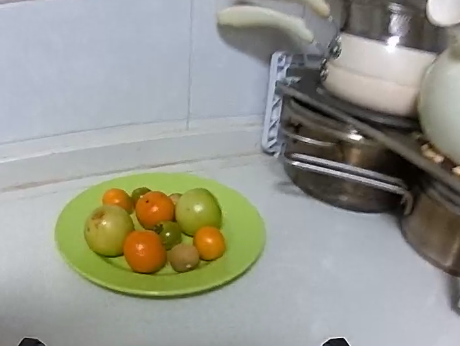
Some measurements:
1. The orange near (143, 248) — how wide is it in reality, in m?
0.036 m
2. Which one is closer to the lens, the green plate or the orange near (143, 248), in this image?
The orange
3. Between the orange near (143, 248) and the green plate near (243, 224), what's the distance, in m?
0.125 m
